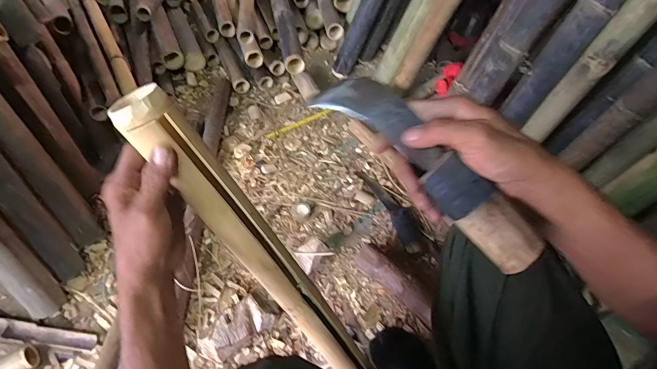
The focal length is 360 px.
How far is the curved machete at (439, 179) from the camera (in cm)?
33.0
